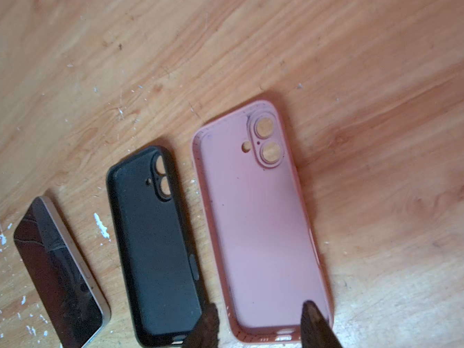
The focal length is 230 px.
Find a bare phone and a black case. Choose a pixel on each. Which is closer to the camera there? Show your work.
Bare phone: pixel (58, 279), depth ≈ 23.3 cm
Black case: pixel (155, 231), depth ≈ 19.7 cm
Comparison: 19.7 < 23.3
Closer to the camera: black case
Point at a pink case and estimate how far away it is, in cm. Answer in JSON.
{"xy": [259, 214], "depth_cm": 16.8}
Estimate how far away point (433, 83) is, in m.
0.131
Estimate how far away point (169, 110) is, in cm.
19.8
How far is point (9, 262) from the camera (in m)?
0.280
